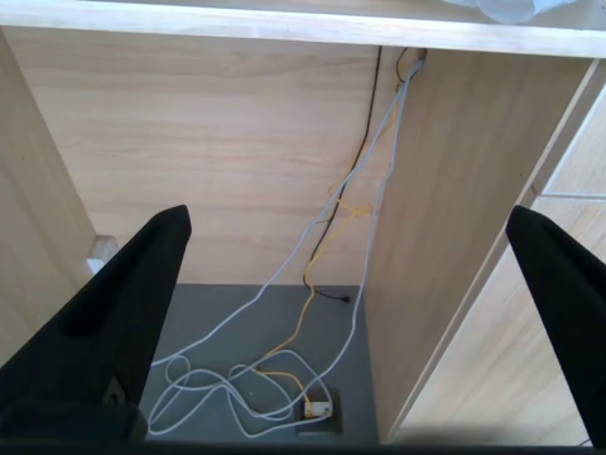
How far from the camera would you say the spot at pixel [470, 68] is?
547 millimetres
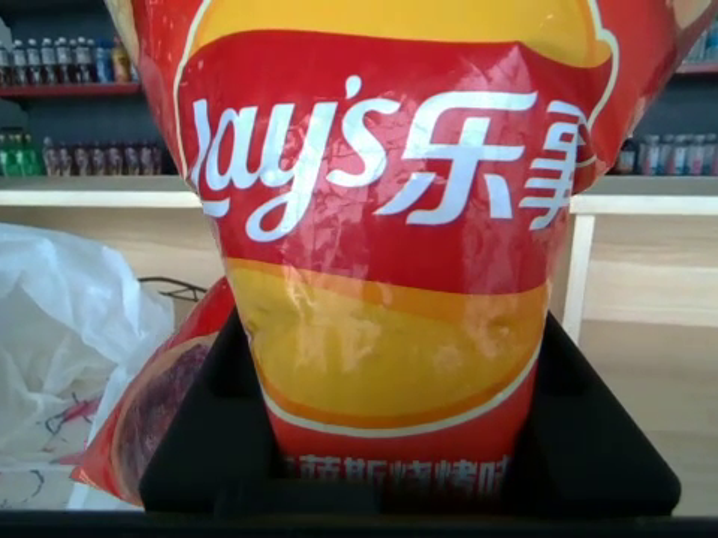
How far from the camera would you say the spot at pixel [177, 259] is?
700 millimetres
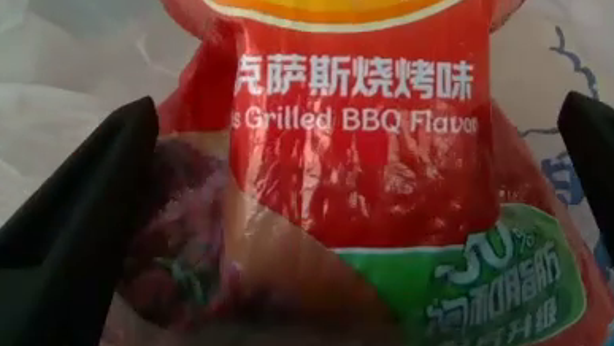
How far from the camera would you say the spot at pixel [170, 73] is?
216 millimetres
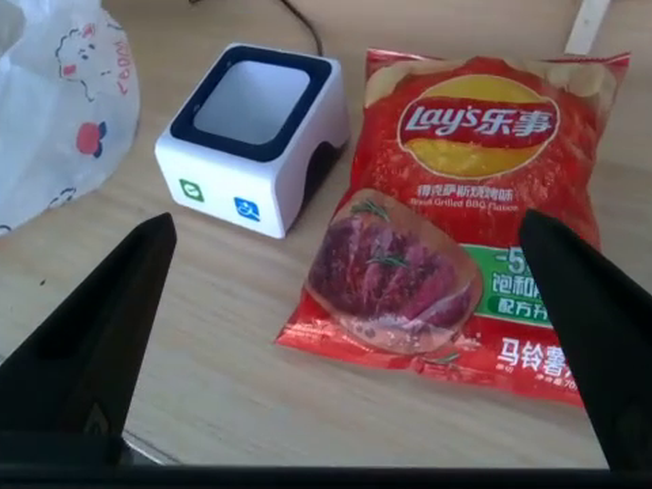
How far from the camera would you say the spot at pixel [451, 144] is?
249 millimetres
